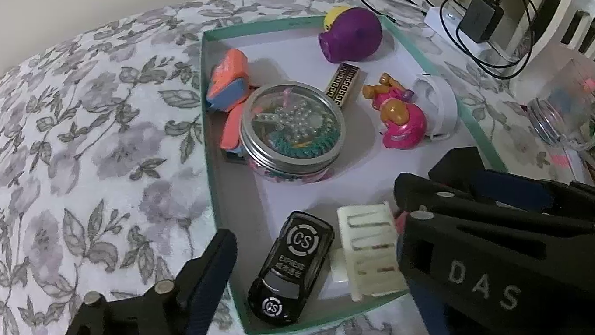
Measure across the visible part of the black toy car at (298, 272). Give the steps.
Actual span ≈ 2.9 cm
Opposite edges: (267, 257), (315, 281)
Span in the image = √((315 − 267)² + (281 − 257)²) = 54 px
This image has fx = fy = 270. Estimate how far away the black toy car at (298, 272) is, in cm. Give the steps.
Depth = focal length × actual span / span in the image = 270 × 2.9 / 54 = 14.5 cm
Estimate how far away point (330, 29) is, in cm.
25.4
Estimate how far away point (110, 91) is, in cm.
23.4
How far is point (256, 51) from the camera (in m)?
0.275
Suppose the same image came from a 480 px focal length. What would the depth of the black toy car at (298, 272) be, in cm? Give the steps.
Depth = focal length × actual span / span in the image = 480 × 2.9 / 54 = 25.8 cm
